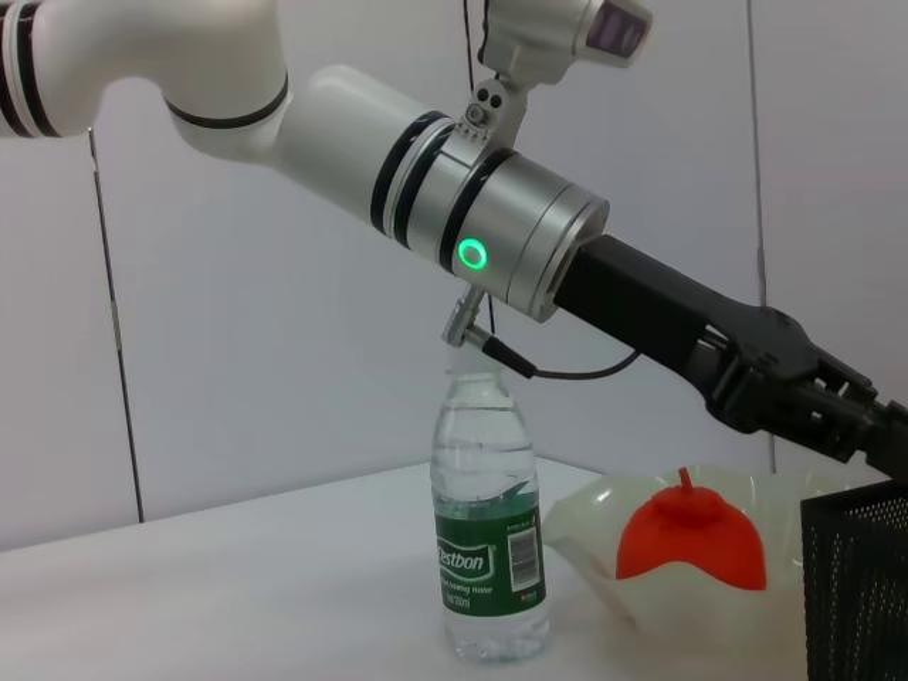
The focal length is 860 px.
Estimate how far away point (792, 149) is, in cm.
60.0
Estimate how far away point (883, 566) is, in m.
0.313
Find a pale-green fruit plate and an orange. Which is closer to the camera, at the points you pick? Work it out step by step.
Pale-green fruit plate: pixel (602, 539), depth ≈ 54.9 cm
Orange: pixel (691, 542), depth ≈ 49.1 cm
Compare the depths: 49.1 < 54.9
Closer to the camera: orange
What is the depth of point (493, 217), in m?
0.375
